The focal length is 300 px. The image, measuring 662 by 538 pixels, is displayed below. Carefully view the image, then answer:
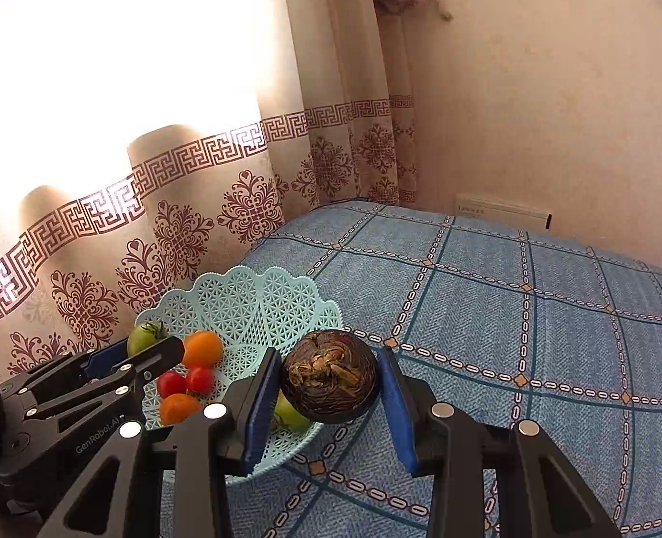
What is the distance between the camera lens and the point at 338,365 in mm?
103

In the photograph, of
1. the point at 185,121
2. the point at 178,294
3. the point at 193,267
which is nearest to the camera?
the point at 178,294

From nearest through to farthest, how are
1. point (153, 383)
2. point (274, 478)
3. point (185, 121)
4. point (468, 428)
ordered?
point (468, 428)
point (274, 478)
point (153, 383)
point (185, 121)

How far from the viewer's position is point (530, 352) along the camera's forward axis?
0.736 ft

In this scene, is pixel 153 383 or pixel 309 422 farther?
pixel 153 383

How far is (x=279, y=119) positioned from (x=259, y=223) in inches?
8.05

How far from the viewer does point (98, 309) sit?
32.6 centimetres

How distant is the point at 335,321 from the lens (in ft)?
0.76

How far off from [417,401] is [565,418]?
20.7 cm

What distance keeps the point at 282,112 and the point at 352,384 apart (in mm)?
523

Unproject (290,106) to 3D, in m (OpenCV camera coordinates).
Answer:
(-0.074, -0.305, 0.492)

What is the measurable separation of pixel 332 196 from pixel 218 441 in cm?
66.2

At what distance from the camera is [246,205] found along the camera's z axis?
0.46m

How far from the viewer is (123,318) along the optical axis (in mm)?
350

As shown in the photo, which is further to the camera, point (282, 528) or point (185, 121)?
point (185, 121)

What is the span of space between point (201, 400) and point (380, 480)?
0.548 feet

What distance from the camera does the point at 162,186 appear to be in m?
0.39

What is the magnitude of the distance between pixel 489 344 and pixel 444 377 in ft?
0.20

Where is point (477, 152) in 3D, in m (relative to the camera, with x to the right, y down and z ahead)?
(0.566, -0.455, 0.978)

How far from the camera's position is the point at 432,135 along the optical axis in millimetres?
1036

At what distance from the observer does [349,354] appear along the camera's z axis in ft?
0.35

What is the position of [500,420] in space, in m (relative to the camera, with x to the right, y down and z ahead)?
(0.135, 0.118, 0.183)
